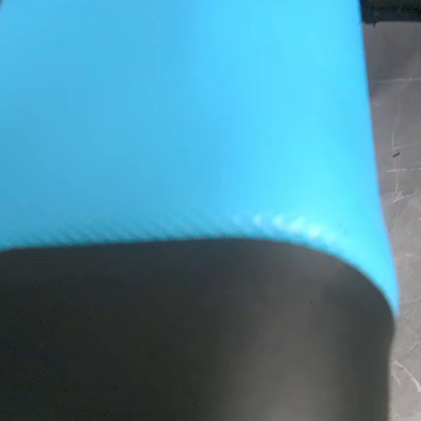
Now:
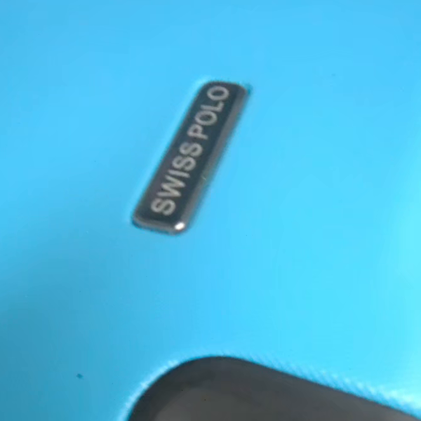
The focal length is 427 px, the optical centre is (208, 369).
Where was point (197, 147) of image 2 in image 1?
moved
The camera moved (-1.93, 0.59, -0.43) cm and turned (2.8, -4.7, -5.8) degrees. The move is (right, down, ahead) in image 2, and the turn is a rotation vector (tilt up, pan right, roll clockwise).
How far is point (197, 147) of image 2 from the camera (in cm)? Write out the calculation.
Same point in image 1: it moved, so can't triangulate
Depth by eye ~ 11.1 cm
